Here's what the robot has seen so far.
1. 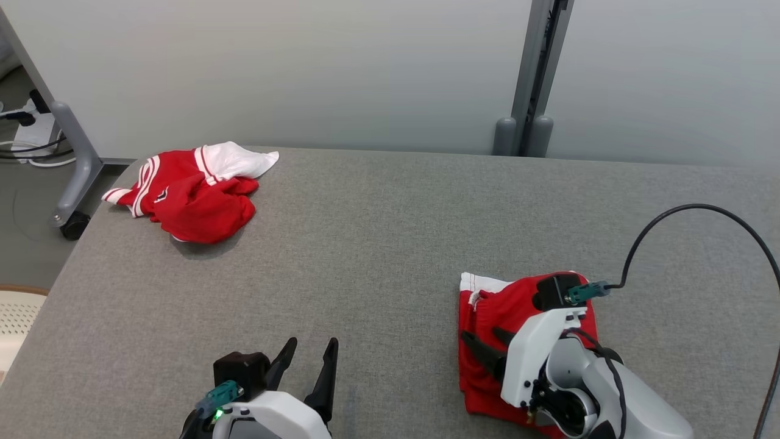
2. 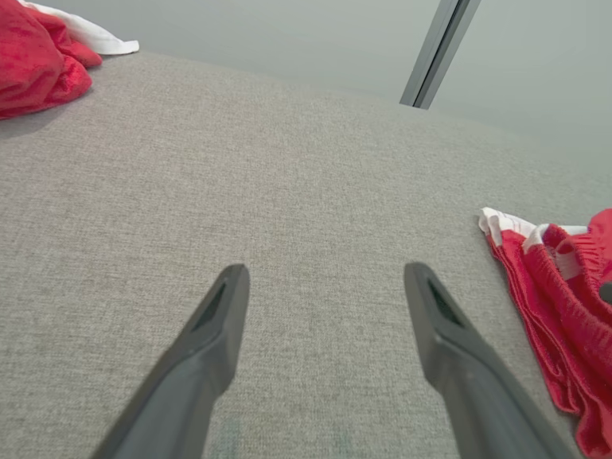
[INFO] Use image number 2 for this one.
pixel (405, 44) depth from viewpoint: 66 centimeters.
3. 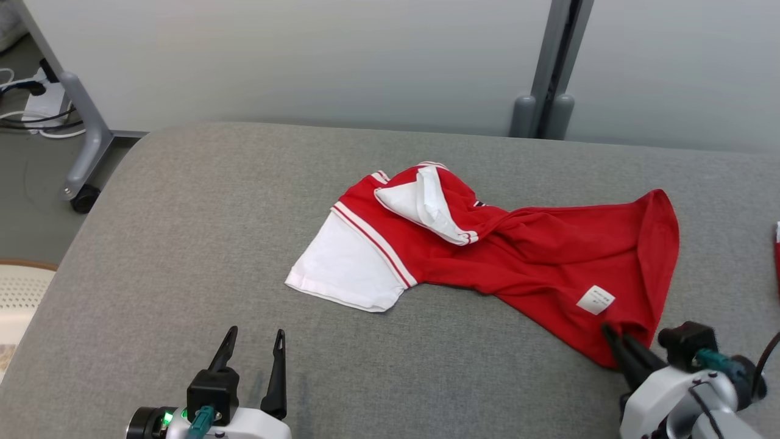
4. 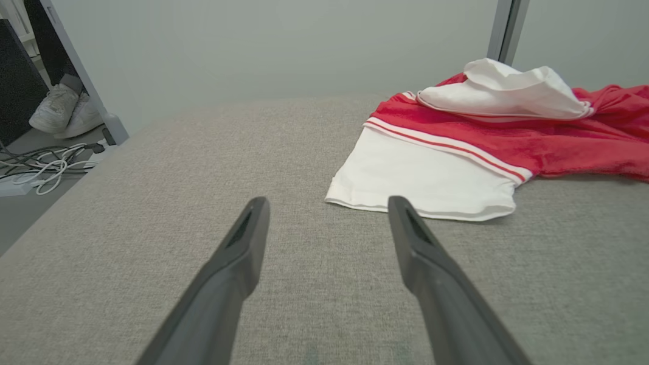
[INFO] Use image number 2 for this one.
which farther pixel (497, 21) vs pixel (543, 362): Pixel (497, 21).
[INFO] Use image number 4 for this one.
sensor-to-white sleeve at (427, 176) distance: 24 centimeters.
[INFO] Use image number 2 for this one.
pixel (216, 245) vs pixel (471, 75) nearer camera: Pixel (216, 245).
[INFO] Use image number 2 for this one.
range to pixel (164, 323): 18 centimeters.
